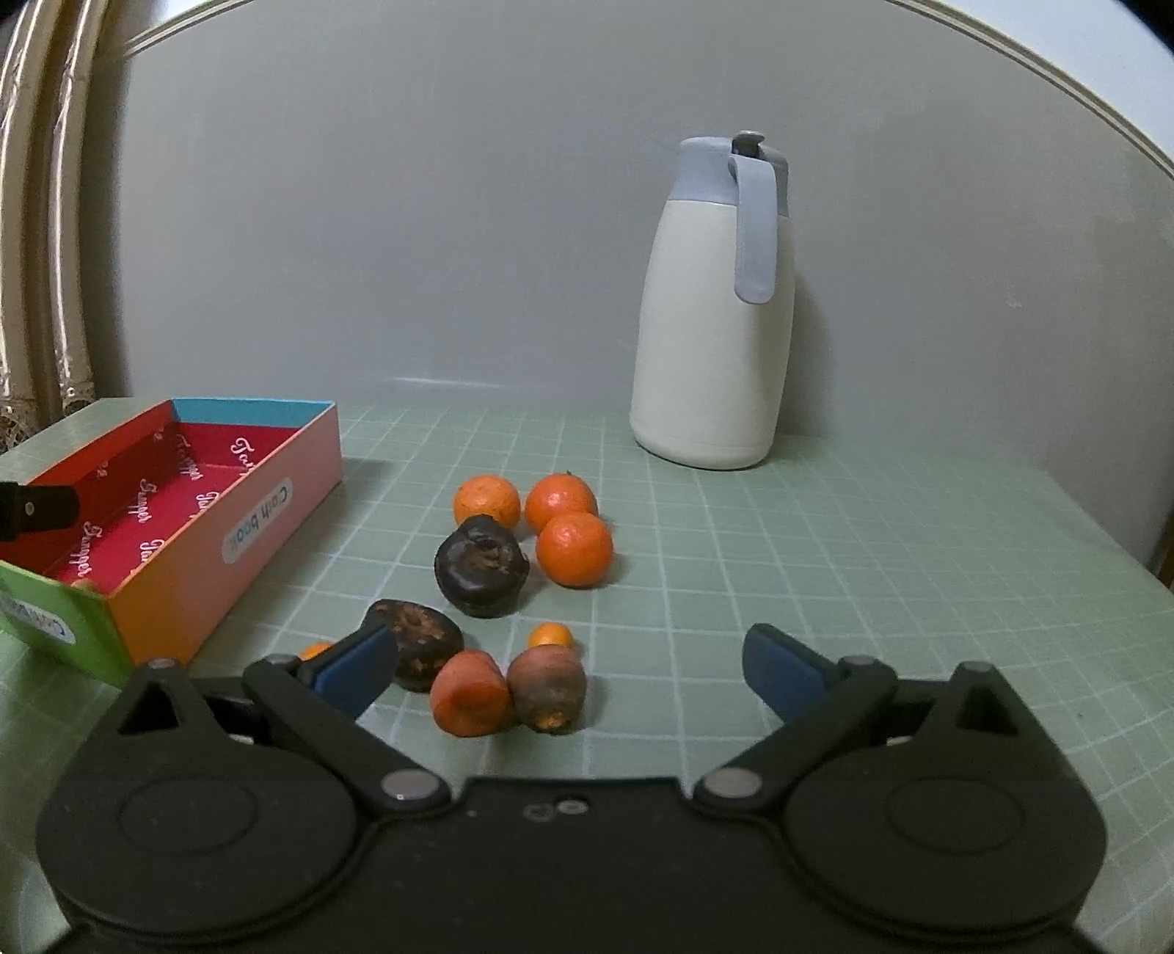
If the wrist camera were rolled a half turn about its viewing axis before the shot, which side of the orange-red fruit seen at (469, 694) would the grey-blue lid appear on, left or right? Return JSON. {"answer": "left"}
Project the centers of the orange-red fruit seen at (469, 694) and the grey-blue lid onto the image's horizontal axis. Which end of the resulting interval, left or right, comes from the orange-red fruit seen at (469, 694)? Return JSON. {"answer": "left"}
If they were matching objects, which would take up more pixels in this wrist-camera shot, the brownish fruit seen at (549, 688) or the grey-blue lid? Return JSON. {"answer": "the brownish fruit"}
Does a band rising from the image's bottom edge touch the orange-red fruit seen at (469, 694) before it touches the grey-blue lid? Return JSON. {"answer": "yes"}
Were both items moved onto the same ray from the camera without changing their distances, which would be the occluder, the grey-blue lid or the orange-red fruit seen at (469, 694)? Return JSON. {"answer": "the orange-red fruit"}
